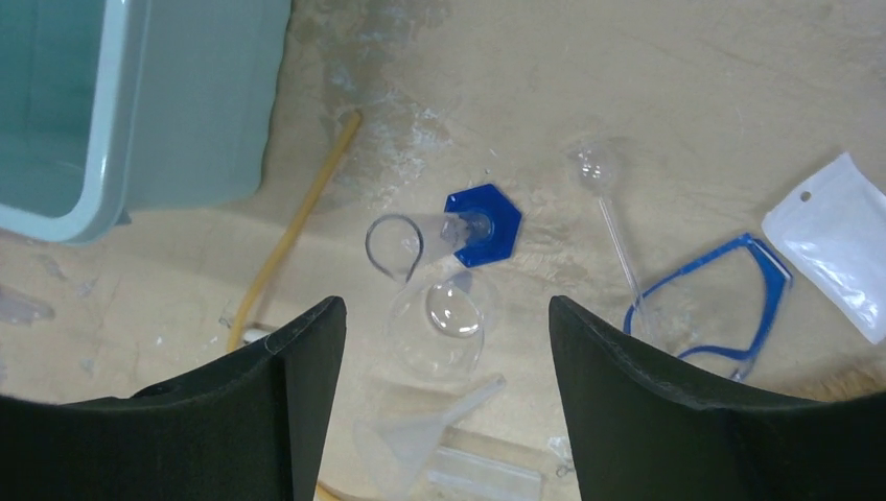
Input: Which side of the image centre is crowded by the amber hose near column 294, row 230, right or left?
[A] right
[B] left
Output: [B]
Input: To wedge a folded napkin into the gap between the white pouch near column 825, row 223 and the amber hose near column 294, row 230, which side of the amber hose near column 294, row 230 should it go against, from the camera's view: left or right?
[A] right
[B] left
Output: [A]
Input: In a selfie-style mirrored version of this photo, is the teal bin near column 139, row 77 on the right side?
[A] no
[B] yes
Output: [B]
